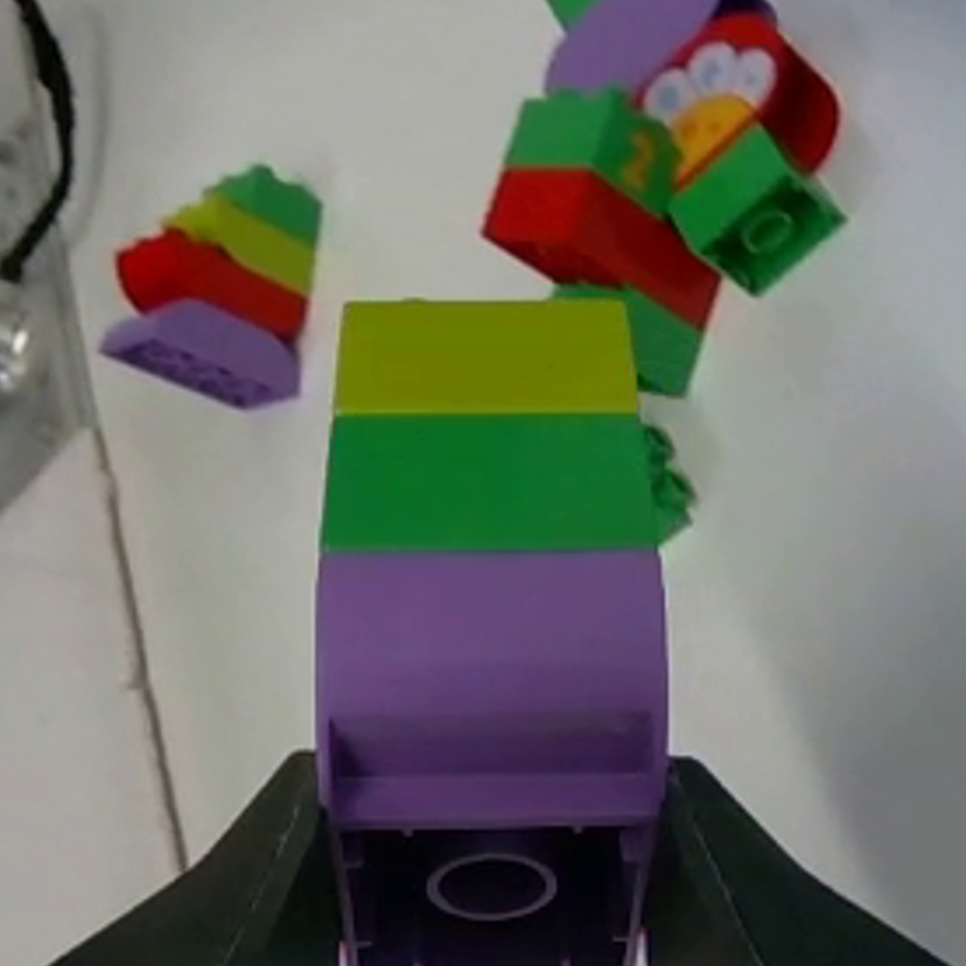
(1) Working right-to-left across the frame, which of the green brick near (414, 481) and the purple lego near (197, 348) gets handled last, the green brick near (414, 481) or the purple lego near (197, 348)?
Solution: the purple lego
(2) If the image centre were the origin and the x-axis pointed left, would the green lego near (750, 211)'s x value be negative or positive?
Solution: negative
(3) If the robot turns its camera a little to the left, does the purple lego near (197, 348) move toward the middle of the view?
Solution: yes
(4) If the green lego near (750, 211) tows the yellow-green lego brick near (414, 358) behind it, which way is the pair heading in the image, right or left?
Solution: right
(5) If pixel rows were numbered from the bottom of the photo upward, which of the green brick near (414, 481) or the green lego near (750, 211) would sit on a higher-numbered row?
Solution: the green lego
